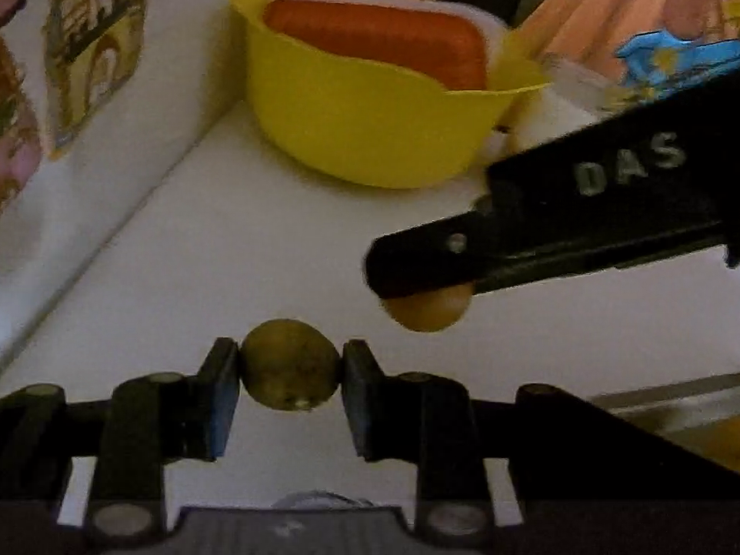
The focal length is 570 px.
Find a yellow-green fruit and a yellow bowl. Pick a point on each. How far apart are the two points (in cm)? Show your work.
Yellow-green fruit: pixel (286, 360), depth ≈ 14.8 cm
Yellow bowl: pixel (376, 124), depth ≈ 30.8 cm
Offset in the image plane ≈ 10.1 cm
Depth offset = 30.8 − 14.8 = 16.0 cm
Total distance = √(offset in the image plane² + depth offset²) = √(10.1² + 16.0²) = 18.9 cm
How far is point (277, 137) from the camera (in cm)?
35.9
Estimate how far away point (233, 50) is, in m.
0.389
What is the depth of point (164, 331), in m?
0.245
